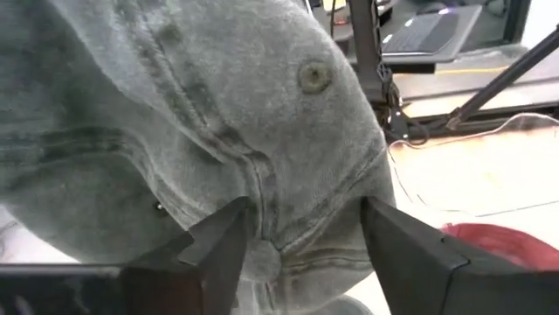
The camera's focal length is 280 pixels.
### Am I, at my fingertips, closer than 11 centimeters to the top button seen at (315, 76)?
Yes.

